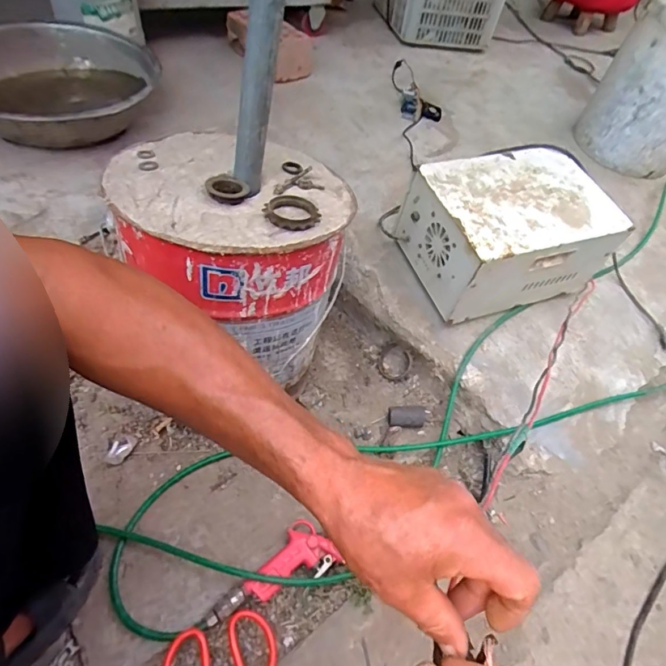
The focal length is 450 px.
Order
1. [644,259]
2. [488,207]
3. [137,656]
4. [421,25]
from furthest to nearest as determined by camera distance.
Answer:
[421,25]
[644,259]
[488,207]
[137,656]

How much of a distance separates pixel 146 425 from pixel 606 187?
112.0cm

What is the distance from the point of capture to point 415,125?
3.507ft

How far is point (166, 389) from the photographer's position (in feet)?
0.938

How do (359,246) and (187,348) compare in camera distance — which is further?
(359,246)

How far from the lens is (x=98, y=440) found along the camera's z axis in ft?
2.247

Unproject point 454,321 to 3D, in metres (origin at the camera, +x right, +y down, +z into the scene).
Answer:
(0.201, -0.020, 0.751)

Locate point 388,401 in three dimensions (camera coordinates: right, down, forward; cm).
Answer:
(9.3, 11.5, 76.0)

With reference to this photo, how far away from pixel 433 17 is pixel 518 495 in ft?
4.192

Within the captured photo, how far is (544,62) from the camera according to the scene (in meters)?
1.399

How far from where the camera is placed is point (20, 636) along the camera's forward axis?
47.8 centimetres

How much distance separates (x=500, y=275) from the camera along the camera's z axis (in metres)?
0.669

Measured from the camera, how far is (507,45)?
1.416m

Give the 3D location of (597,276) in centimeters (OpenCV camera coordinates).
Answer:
(52.0, -11.0, 88.8)

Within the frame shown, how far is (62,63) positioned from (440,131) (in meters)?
0.832

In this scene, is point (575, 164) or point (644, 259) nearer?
point (575, 164)

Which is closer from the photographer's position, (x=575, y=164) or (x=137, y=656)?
(x=137, y=656)

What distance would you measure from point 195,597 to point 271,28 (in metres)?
0.621

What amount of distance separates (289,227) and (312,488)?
29.7 centimetres

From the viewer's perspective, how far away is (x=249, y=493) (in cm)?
63.7

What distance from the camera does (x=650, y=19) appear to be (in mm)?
913

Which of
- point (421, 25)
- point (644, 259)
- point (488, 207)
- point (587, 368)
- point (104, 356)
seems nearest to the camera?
point (104, 356)
